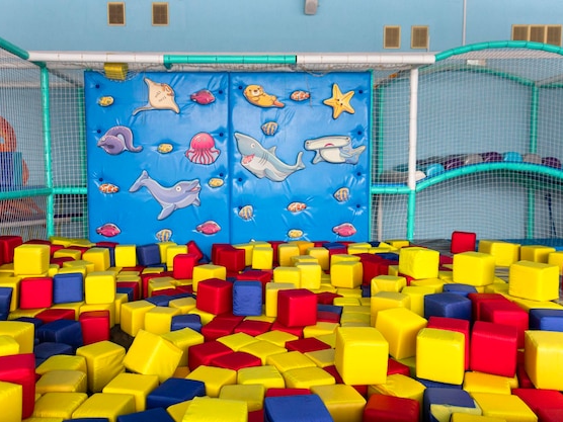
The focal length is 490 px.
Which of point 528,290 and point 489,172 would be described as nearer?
point 528,290

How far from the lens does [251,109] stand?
4.73 meters

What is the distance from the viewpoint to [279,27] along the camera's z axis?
611 centimetres

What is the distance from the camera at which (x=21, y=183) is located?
445cm

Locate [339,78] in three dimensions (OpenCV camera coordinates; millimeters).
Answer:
(563, -1283, 4759)

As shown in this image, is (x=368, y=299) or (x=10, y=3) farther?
(x=10, y=3)

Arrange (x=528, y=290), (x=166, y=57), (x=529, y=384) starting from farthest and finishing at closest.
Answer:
1. (x=166, y=57)
2. (x=528, y=290)
3. (x=529, y=384)

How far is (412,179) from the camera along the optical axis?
4749 millimetres

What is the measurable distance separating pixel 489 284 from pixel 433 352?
1207 mm

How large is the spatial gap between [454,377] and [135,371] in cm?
131

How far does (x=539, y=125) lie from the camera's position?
6282 mm

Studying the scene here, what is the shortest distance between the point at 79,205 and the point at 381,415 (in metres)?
4.21

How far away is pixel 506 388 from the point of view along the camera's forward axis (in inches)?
75.6

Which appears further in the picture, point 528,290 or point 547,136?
point 547,136

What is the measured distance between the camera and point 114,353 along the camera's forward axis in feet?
7.25

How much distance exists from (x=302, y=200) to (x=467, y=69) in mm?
2559

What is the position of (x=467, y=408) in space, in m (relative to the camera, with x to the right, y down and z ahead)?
(0.64, 0.68, 1.70)

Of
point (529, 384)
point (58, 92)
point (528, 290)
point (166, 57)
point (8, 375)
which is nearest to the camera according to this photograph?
point (8, 375)

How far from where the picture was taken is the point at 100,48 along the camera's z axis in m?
6.03

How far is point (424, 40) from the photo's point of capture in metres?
6.15

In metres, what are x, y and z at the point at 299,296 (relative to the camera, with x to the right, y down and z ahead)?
(0.09, 0.45, 2.57)

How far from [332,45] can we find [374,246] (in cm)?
301

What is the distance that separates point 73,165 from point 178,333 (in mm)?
3621
